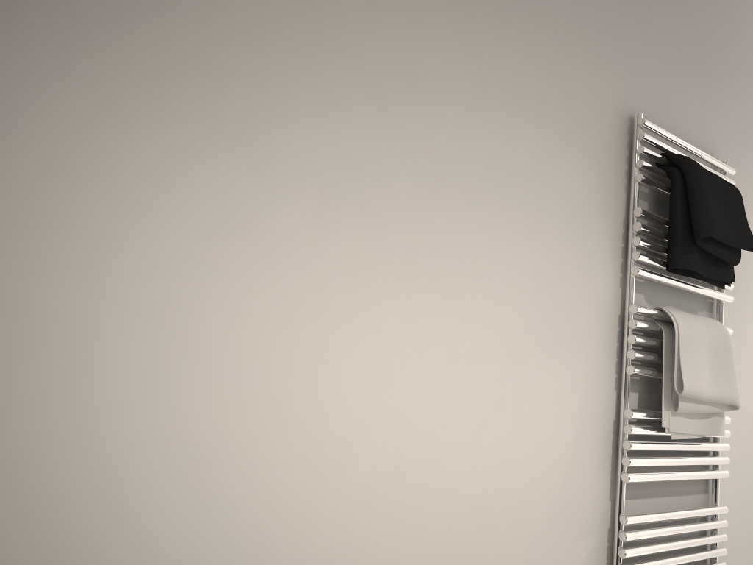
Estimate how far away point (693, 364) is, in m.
1.540
